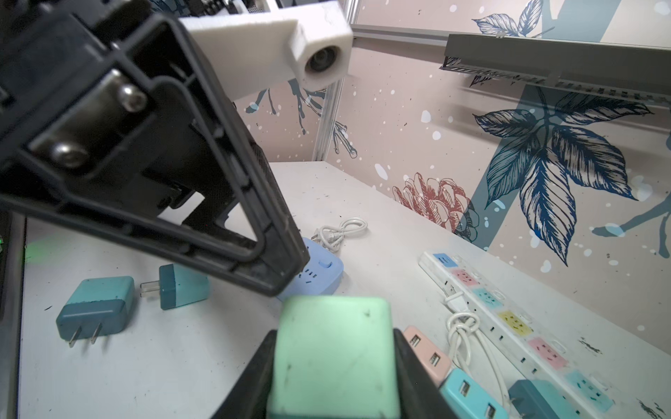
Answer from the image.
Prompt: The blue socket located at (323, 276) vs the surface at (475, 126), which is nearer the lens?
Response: The blue socket located at (323, 276).

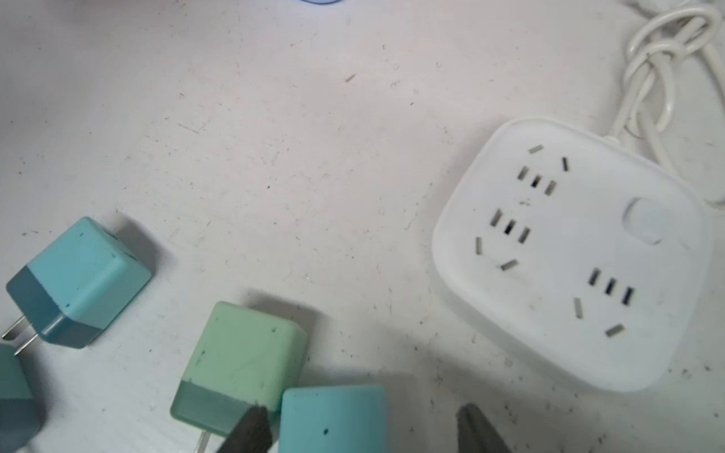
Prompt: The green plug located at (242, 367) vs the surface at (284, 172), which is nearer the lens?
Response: The green plug located at (242, 367).

